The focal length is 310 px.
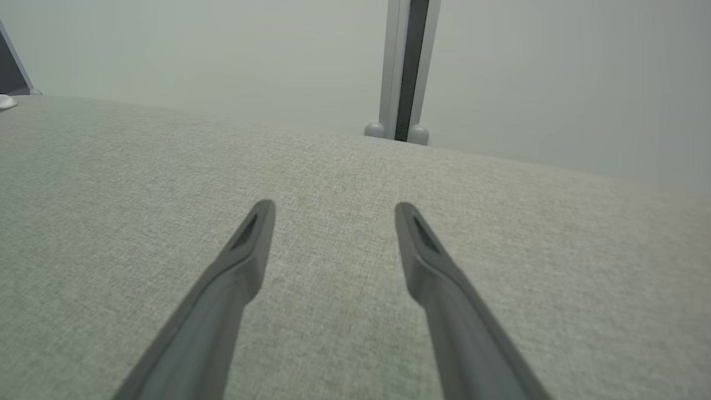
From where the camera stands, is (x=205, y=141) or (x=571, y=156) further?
(x=571, y=156)

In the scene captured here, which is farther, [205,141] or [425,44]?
[425,44]

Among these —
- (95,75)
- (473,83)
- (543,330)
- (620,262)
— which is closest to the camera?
(543,330)

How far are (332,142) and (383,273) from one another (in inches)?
6.49

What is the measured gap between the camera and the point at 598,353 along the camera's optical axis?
0.112 m

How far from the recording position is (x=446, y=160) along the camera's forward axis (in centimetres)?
25.4

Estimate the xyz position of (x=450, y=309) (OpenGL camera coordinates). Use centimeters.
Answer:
(2.2, -2.5, -6.8)

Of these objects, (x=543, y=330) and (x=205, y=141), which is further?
(x=205, y=141)

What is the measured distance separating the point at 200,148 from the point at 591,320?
0.890 ft

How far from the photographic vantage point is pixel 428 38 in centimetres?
52.1

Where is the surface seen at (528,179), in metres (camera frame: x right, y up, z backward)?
(0.129, 0.015, -0.232)

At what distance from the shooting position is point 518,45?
0.489m

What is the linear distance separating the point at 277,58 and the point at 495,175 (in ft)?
1.664

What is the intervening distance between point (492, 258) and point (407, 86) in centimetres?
49.6

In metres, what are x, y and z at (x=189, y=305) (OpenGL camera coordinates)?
(-0.037, -0.024, -0.064)

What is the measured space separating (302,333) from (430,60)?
536 mm

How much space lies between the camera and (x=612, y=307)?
0.131 m

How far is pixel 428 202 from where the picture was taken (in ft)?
0.626

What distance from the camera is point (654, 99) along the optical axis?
0.473m

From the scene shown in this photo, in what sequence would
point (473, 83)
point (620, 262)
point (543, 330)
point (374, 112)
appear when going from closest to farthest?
1. point (543, 330)
2. point (620, 262)
3. point (473, 83)
4. point (374, 112)

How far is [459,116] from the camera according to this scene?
57.1 cm

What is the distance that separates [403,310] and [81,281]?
0.144 m

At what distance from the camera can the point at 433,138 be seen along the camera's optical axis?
23.85 inches
